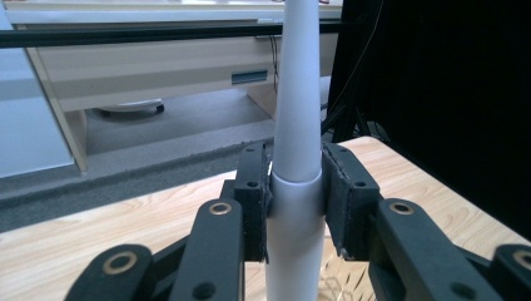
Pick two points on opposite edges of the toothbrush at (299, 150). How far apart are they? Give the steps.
Actual size ≈ 1.6 cm
Endpoints: (274, 150), (321, 151)
Apparent size = √((321 - 274)² + (151 - 150)²) = 47 px
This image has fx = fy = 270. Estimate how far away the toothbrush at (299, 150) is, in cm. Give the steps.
Depth = focal length × actual size / apparent size = 270 × 1.6 / 47 = 9.2 cm
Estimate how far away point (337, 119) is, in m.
1.490
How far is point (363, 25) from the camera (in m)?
1.233
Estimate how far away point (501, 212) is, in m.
0.941
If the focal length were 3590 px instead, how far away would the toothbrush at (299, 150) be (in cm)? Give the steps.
Depth = focal length × actual size / apparent size = 3590 × 1.6 / 47 = 122.2 cm
